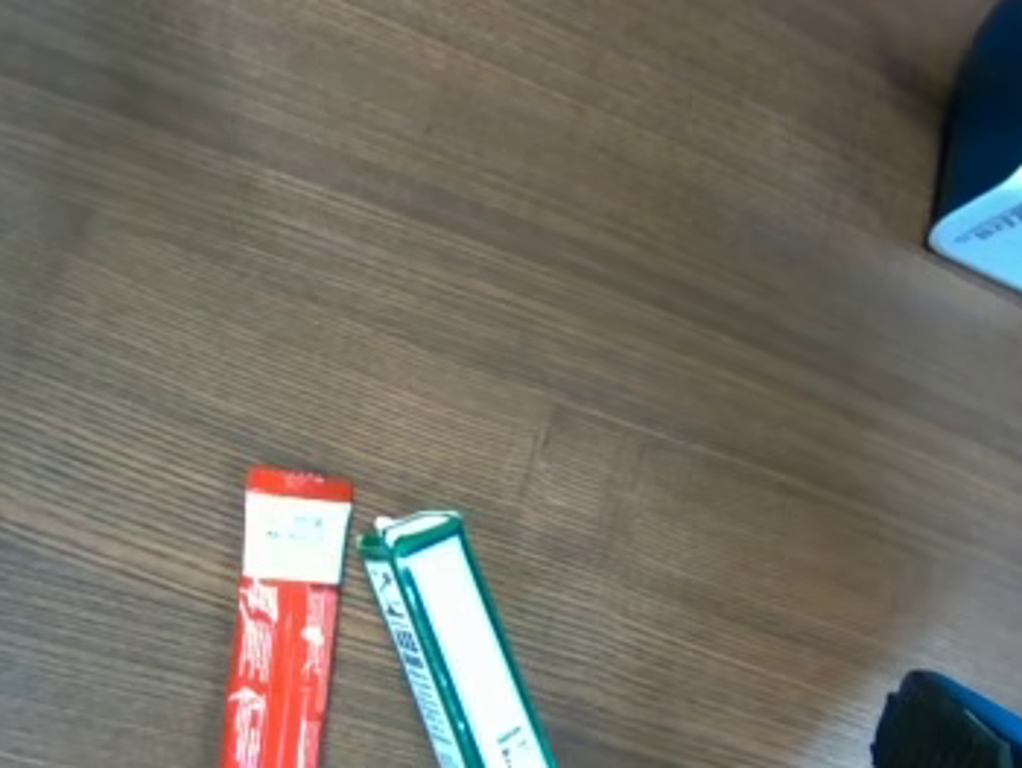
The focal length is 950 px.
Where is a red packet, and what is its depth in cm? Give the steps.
Pixel: (299, 503)
Opposite edges: (229, 689), (325, 699)
Apparent span = √((325 - 229)² + (699 - 689)²) = 97 px
Real span ≈ 2.8 cm
Distance = focal length · real span / apparent span = 950 · 2.8 / 97 = 27.4 cm
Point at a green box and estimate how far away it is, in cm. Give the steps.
Pixel: (492, 749)
Opposite edges: (416, 697), (511, 661)
Apparent span = √((511 - 416)² + (697 - 661)²) = 102 px
Real span ≈ 3.1 cm
Distance = focal length · real span / apparent span = 950 · 3.1 / 102 = 28.9 cm
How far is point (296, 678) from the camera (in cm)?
28.0
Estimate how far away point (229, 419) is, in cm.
29.4
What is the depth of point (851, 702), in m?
0.34
